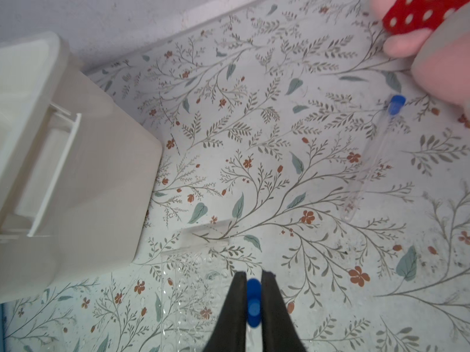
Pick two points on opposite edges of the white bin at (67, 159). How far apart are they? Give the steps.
Real size ≈ 21.1 cm
Edge pixels: (68, 46), (68, 280)
Apparent size = 280 − 46 = 234 px
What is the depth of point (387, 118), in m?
0.25
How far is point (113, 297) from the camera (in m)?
0.28
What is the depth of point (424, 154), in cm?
22.7
